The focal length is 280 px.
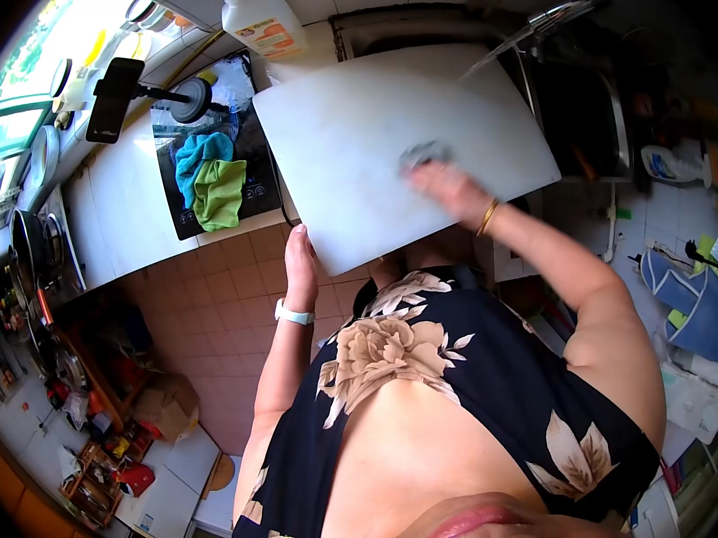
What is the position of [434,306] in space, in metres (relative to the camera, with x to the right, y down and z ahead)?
(0.090, 0.044, 0.315)

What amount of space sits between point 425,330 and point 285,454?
20.0 cm

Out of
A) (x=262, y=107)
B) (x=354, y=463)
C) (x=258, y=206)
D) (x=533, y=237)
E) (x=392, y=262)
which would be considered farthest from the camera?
(x=392, y=262)

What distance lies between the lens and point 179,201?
52.9 centimetres

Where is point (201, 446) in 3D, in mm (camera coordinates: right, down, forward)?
(-1529, 1663, 1903)

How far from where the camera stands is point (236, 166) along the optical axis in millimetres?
481

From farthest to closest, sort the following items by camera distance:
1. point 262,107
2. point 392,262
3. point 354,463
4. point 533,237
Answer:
point 392,262 > point 262,107 > point 533,237 > point 354,463

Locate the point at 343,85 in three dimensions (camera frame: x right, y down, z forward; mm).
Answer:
(-31, -350, 438)

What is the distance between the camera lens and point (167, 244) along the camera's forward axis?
62.4 centimetres

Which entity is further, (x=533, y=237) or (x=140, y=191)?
(x=140, y=191)

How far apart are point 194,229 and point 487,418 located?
0.656m

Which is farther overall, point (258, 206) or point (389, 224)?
point (258, 206)

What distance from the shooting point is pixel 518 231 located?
36.8cm

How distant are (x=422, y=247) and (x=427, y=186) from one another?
80.0 centimetres

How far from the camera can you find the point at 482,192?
1.307ft

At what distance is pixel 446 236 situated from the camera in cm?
125.8

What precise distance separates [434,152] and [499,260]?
2.609 ft

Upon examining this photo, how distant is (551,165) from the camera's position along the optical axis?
474 mm

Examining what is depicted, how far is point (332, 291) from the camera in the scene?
5.027 ft

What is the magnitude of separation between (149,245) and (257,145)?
0.473m

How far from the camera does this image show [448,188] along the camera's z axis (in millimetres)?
410

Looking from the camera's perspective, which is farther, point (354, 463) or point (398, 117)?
point (398, 117)

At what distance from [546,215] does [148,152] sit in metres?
1.714
